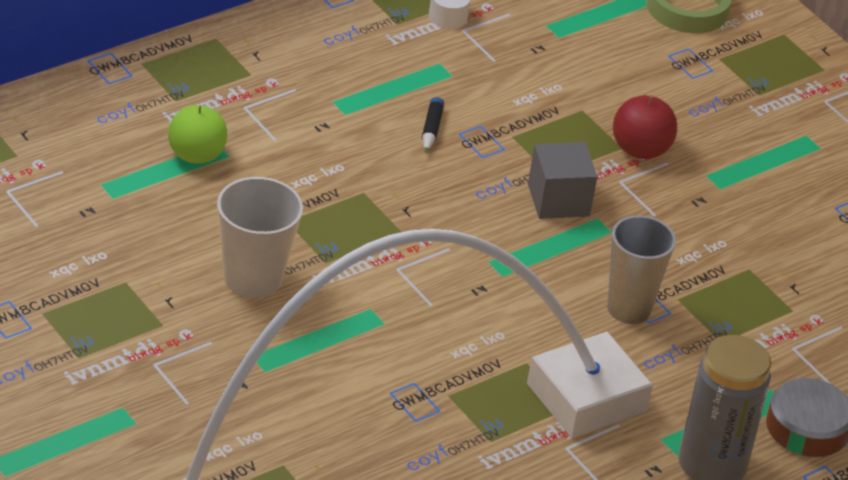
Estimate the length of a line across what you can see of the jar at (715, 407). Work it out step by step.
Actual span ≈ 6.8 cm
Opposite edges: (691, 401), (760, 418)
Apparent span = √((760 − 691)² + (418 − 401)²) = 71 px
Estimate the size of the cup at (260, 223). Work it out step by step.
Actual span ≈ 12.1 cm
Opposite edges: (260, 177), (260, 296)
Apparent span = 296 − 177 = 119 px
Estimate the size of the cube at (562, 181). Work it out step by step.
Actual span ≈ 8.0 cm
Opposite edges: (561, 143), (564, 217)
Apparent span = √((564 − 561)² + (217 − 143)²) = 74 px
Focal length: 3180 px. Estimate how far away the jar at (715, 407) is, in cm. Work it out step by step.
Distance from the camera = focal length × actual span ÷ apparent span = 3180 × 6.8 ÷ 71 = 304.6 cm
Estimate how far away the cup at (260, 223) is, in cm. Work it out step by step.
Distance from the camera = focal length × actual span ÷ apparent span = 3180 × 12.1 ÷ 119 = 323.3 cm
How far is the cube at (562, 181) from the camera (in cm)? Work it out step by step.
Distance from the camera = focal length × actual span ÷ apparent span = 3180 × 8.0 ÷ 74 = 343.8 cm
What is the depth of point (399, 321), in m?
3.253
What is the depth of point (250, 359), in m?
2.852
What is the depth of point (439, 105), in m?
3.494
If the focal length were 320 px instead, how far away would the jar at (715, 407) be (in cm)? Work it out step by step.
Distance from the camera = focal length × actual span ÷ apparent span = 320 × 6.8 ÷ 71 = 30.6 cm
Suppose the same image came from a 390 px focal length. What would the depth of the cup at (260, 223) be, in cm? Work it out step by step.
Distance from the camera = focal length × actual span ÷ apparent span = 390 × 12.1 ÷ 119 = 39.7 cm
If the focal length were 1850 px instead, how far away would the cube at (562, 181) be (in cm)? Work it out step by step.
Distance from the camera = focal length × actual span ÷ apparent span = 1850 × 8.0 ÷ 74 = 200.0 cm
